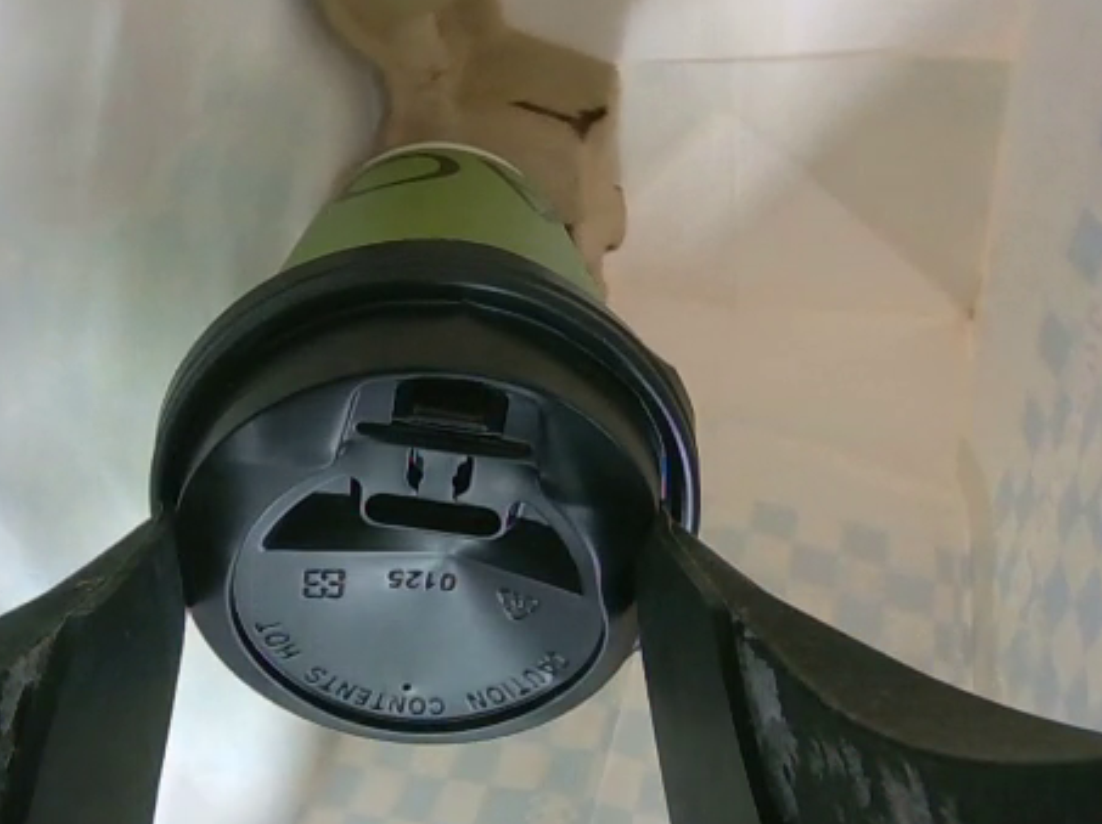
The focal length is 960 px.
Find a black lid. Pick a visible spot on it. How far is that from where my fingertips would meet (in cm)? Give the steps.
Where the fingertips would meet: pixel (414, 530), depth ≈ 14.9 cm
Black lid: pixel (417, 484), depth ≈ 12.8 cm
Ahead = object depth − fingertip depth = 12.8 − 14.9 = -2.1 cm
Right of the fingertips ≈ 0.1 cm
Down from the fingertips ≈ -0.9 cm
Total distance = √(ahead² + right² + down²) = √((-2.1)² + 0.1² + (-0.9)²) = 2.3 cm
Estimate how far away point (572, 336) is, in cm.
13.3
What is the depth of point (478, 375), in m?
0.121
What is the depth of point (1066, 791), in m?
0.045
